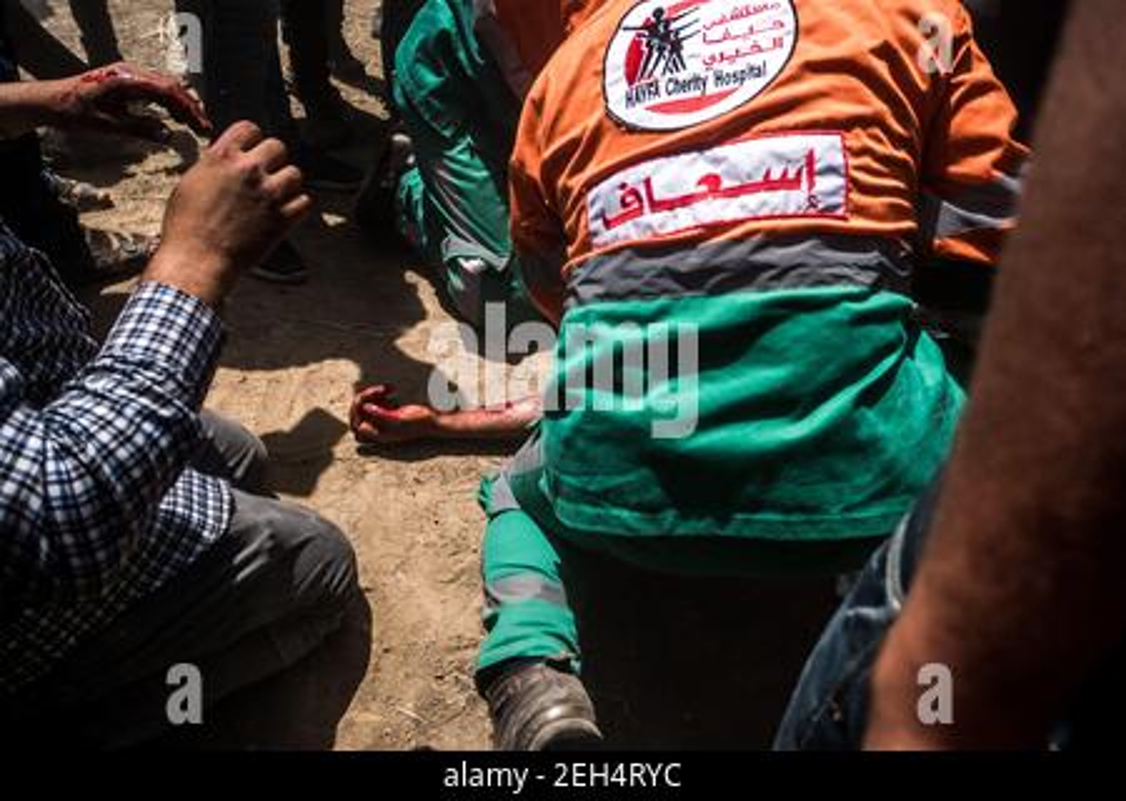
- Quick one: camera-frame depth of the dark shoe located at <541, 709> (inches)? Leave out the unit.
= 66
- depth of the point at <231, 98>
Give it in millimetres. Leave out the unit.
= 2401
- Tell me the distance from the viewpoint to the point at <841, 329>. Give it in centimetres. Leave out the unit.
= 154
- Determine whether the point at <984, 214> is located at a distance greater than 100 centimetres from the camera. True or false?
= True
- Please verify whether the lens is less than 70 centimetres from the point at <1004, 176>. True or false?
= False
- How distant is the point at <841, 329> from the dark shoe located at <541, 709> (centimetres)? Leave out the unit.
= 50
